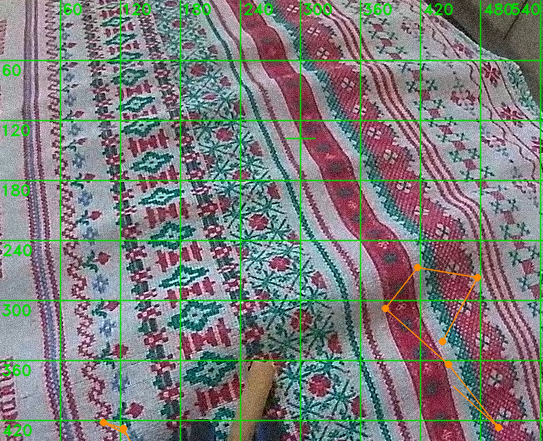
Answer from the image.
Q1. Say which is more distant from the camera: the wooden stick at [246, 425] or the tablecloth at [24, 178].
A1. The tablecloth.

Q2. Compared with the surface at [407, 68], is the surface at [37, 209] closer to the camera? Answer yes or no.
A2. Yes.

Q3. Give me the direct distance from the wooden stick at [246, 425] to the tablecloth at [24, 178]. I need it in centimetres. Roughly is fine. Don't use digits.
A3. Thirteen centimetres.

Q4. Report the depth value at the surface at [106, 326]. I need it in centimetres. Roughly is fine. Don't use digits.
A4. Thirteen centimetres.

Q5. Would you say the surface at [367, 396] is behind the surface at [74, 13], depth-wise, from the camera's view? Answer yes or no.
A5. No.

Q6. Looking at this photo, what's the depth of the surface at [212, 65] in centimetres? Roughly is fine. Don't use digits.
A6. Twenty centimetres.

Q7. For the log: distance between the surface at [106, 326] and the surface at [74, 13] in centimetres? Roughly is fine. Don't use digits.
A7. Nineteen centimetres.

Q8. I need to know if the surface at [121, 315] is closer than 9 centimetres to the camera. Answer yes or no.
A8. No.

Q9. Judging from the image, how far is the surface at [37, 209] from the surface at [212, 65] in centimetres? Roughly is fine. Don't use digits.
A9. Ten centimetres.

